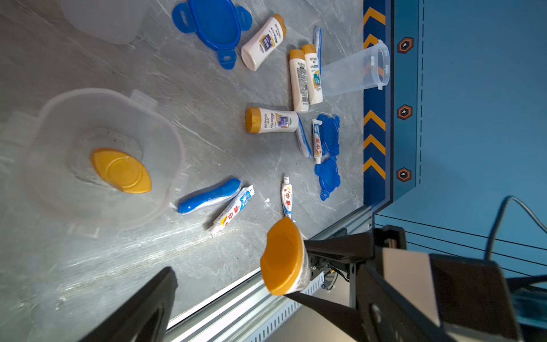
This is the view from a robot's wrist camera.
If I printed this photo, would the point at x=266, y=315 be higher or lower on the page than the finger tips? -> lower
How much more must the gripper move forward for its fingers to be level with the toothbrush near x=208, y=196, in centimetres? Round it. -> 18
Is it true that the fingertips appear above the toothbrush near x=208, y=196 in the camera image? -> no
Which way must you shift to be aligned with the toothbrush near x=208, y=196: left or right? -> left
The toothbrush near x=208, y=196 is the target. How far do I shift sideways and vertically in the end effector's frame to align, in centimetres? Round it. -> left: 9, down: 8
